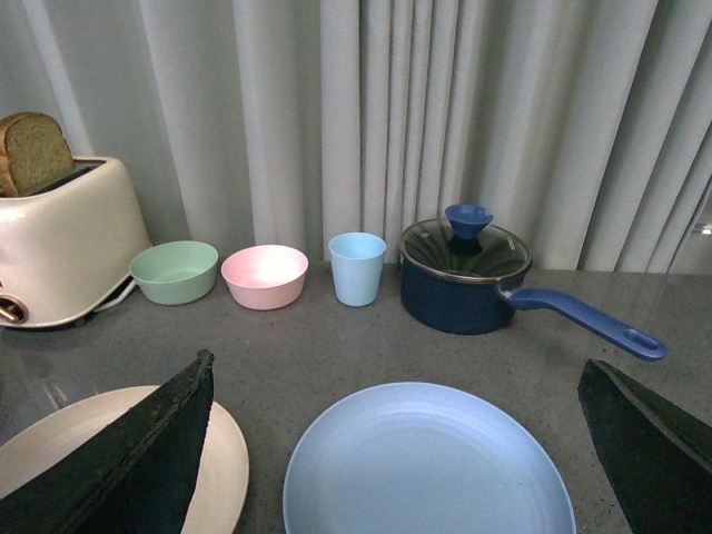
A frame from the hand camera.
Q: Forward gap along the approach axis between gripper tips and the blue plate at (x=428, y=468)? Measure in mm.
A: 171 mm.
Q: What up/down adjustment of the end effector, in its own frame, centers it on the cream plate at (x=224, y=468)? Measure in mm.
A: 249 mm down.
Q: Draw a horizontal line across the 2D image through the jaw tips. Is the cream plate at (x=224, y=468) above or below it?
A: Below.
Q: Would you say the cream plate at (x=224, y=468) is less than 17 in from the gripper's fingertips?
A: Yes.
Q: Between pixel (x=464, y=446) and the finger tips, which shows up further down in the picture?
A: Pixel (x=464, y=446).
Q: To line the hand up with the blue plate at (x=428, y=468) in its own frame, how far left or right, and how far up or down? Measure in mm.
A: 54 mm right, 271 mm down.
